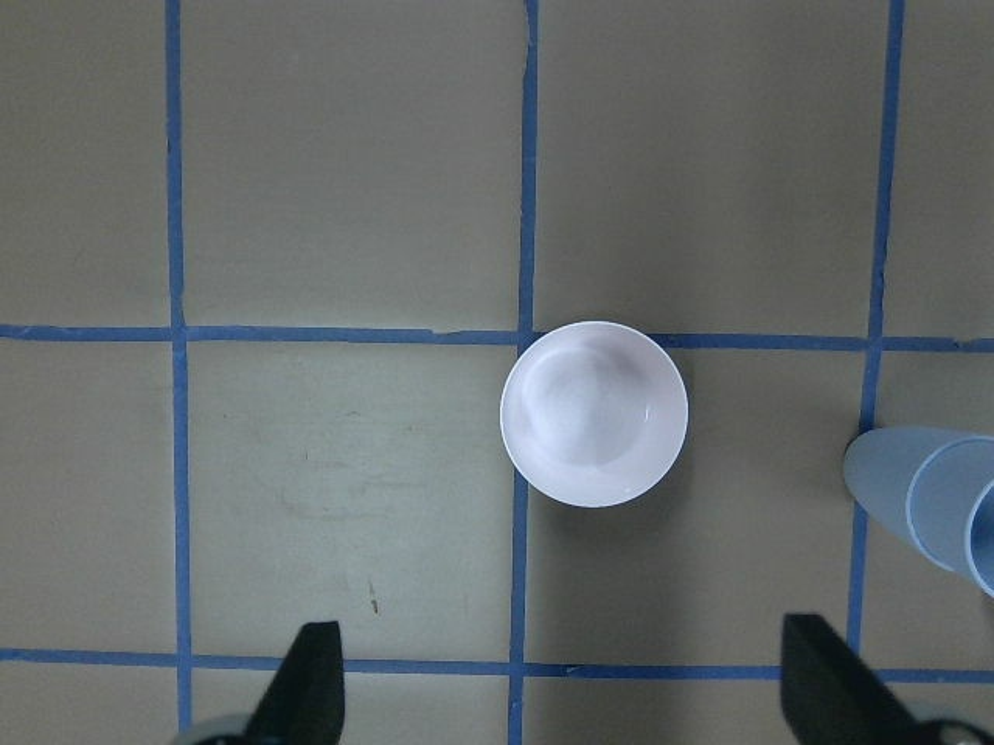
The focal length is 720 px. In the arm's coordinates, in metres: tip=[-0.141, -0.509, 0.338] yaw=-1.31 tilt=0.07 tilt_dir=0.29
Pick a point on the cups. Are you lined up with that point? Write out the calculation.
Cups: pixel (932, 495)
Where the gripper would land: (525, 439)
Offset right in the image ~ 0.214 m
Offset up in the image ~ -0.021 m
Image right, in the arm's axes = (cos(yaw), sin(yaw)) = (cos(-1.31), sin(-1.31)) = (0.258, -0.966)
Image up, in the arm's axes = (-sin(yaw), cos(yaw)) = (0.966, 0.258)
Move = offset right * image right + offset up * image up = 0.214 * (0.258, -0.966) + (-0.021) * (0.966, 0.258) = (0.035, -0.212) m
Goal = tip + move = (-0.141, -0.509) + (0.035, -0.212) = (-0.106, -0.721) m
Length of the move = sqrt(0.035**2 + (-0.212)**2) = 0.215 m
Lined up (within 0.02 m)? 0.215 >= 0.02, so no
